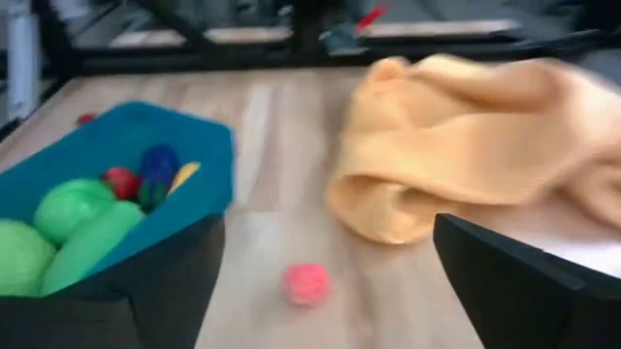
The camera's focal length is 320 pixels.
Give me the range from the camera to pixel (368, 209). -> 250 millimeters
Which object lies further away from the lens, the orange cloth at (485, 160) or pixel (411, 63)? -> Pixel (411, 63)
Not the pixel distance, the real one: how far is pixel (309, 317) from the orange cloth at (485, 160)? -> 206 millimeters
For the log: distance between pixel (338, 55) and pixel (346, 59)? -> 15 millimeters
camera to pixel (85, 200) distance pls -> 226 millimeters
How far into the scene is pixel (309, 317), counting from the camera? -> 209 millimeters
What's the distance from my viewpoint to pixel (346, 59)? -> 474 millimeters
Please tell me whether pixel (32, 308) or pixel (338, 55) is farther from the camera. -> Pixel (338, 55)
